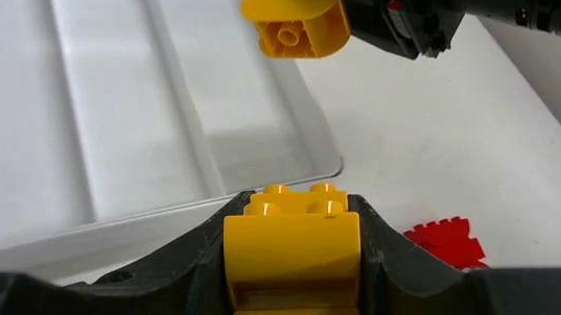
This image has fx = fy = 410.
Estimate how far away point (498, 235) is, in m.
0.435
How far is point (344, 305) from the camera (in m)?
0.097
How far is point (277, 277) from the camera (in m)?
0.095
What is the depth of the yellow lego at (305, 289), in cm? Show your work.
Real span ≈ 3.1 cm
Edges: (229, 292), (358, 288)
Span in pixels = √((358 - 229)² + (292 - 288)²) = 129 px
Depth = focal length × real span / span in pixels = 410 × 3.1 / 129 = 9.9 cm
